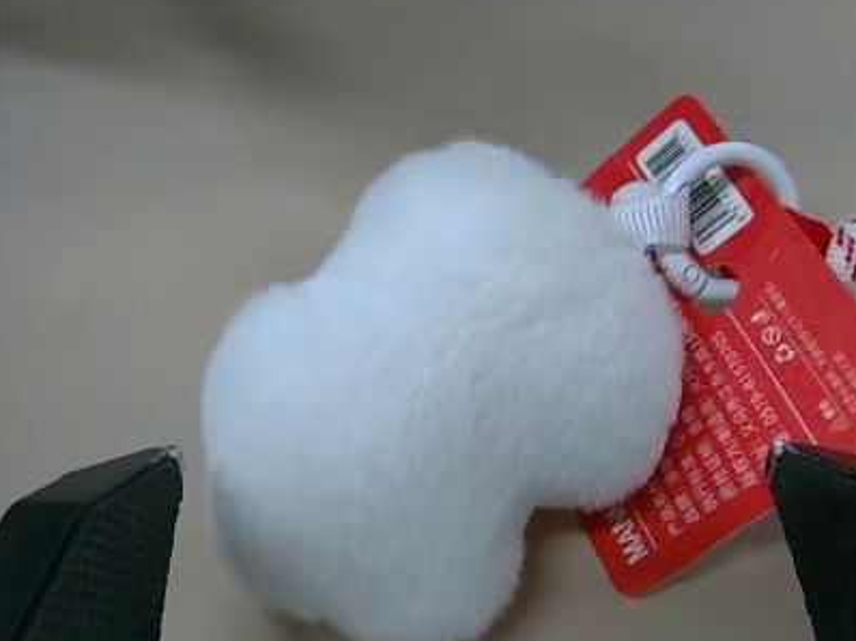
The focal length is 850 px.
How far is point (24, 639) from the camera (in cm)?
6.2
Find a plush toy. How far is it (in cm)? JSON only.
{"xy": [472, 368], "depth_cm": 10.5}
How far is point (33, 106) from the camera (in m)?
0.20
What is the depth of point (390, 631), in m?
0.11
